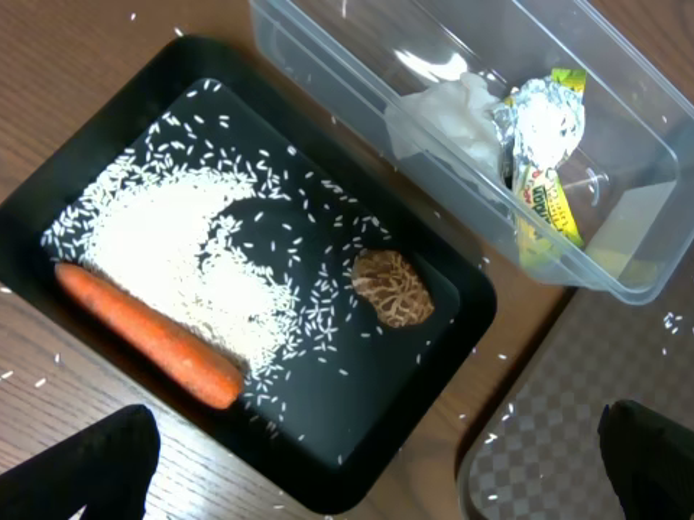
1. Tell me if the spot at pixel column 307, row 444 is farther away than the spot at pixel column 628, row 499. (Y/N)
Y
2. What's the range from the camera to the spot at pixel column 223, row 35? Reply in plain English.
About 13.2 inches.
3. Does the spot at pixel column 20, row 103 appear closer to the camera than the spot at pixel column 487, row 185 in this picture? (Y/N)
N
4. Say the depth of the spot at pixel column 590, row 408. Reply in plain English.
About 14.1 inches.
